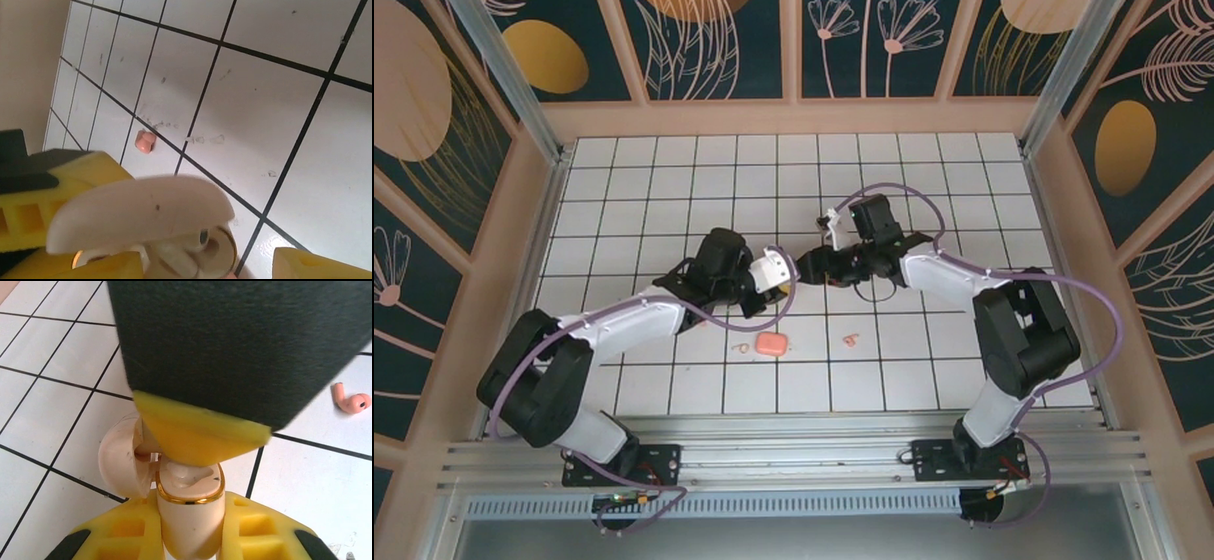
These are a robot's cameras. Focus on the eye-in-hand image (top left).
To center the gripper on the case @ (x=139, y=212), go left or right? Answer: left
What translation, sideways and vertical only, points the jaws at the cream earbud @ (x=180, y=257)? (Unit: inches) Answer: 0.3 left, then 0.1 up
I want to know how far the case @ (x=139, y=212) is from the camera. (Unit: inches) Number only. Answer: 3.0
For the hand to aim right at the case @ (x=139, y=212), up or down according to its camera? Answer: up
